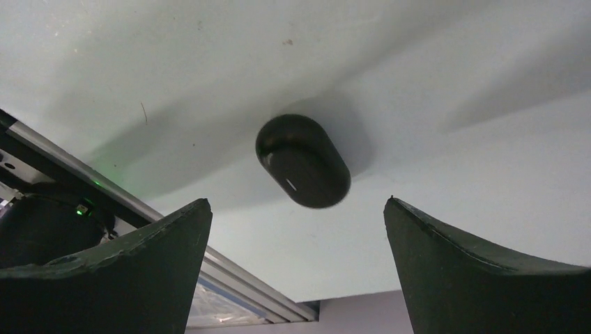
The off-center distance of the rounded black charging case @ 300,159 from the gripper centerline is 0.2 cm to the right.
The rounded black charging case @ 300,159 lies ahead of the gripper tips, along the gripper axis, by 1.8 cm.
